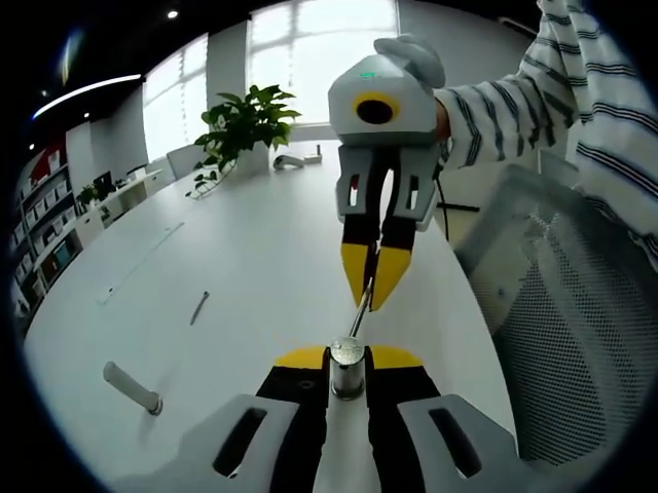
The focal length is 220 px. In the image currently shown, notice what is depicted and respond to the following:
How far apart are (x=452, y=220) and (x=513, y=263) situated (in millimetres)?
2121

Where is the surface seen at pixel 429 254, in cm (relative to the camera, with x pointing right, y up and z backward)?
(12.4, -0.4, -30.2)

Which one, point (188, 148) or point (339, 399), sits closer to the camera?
point (339, 399)

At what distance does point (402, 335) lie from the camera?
19.3 cm

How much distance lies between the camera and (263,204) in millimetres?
474

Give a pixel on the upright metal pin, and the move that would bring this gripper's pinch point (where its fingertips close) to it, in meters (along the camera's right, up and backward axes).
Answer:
[346,372], offset (-0.002, -0.015, -0.003)

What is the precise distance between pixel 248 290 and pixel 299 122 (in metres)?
2.46

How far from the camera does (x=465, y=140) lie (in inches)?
7.23

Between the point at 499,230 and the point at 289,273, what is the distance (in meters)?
0.29

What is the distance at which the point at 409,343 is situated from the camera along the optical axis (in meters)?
0.18

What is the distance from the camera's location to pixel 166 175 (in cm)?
236.8

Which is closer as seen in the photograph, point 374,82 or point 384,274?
point 374,82

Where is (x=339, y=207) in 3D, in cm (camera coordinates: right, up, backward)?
(-0.3, 3.3, -16.4)

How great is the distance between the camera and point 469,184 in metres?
2.10

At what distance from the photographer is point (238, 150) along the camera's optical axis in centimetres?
60.8

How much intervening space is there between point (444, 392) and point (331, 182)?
571mm

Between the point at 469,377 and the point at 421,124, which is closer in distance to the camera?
the point at 421,124

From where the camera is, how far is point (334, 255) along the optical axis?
0.998 ft
